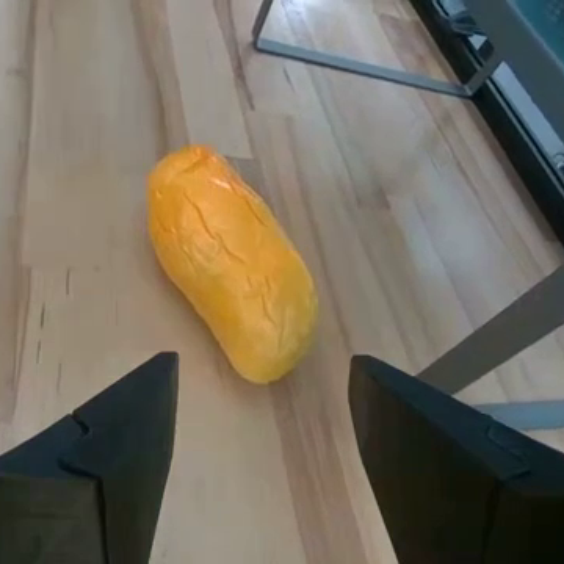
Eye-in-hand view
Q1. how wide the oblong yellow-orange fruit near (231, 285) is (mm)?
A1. 54 millimeters

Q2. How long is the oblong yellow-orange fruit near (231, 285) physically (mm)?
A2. 112 millimeters

